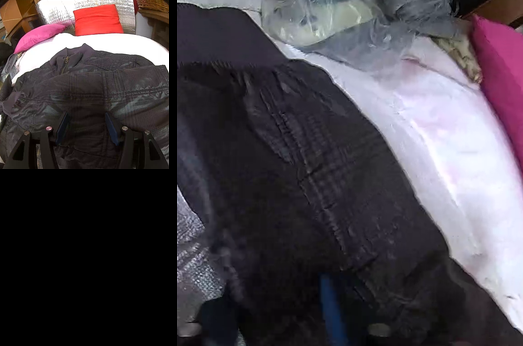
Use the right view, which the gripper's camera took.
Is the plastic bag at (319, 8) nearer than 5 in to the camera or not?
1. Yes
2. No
2
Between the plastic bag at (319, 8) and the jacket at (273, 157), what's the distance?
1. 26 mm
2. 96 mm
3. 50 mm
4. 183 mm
4
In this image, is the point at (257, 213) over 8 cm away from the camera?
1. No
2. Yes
2
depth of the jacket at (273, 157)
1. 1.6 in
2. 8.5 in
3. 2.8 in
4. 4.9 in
4
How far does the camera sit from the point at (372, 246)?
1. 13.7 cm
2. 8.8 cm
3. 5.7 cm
1
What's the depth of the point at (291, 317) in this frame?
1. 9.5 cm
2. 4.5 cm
1
